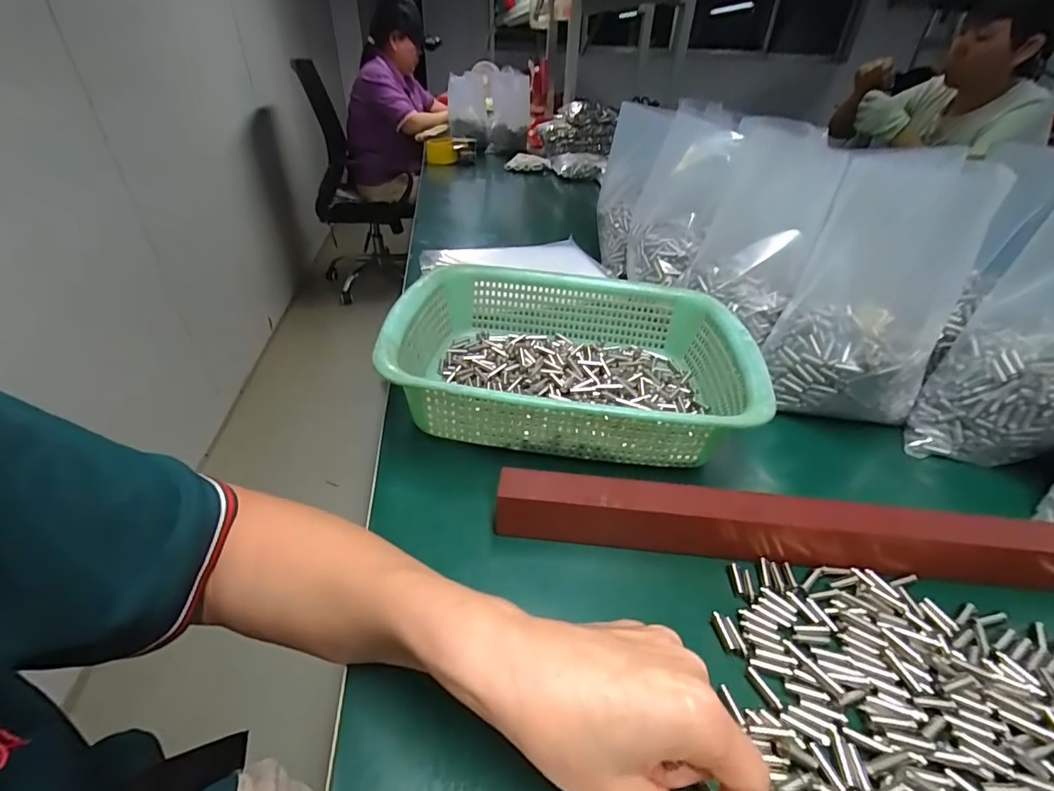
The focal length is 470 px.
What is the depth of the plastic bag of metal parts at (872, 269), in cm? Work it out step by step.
Opposite edges: (940, 148), (818, 415)
Actual size: about 24.9 cm
Size in the image = sqrt((940 - 818)^2 + (415 - 148)^2) = 294 px
Depth = focal length * actual size / size in the image = 470 * 24.9 / 294 = 39.8 cm
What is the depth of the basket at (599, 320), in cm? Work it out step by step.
Opposite edges: (373, 346), (773, 392)
Actual size: about 35.3 cm
Size in the image = sqrt((773 - 373)^2 + (392 - 346)^2) = 403 px
Depth = focal length * actual size / size in the image = 470 * 35.3 / 403 = 41.2 cm
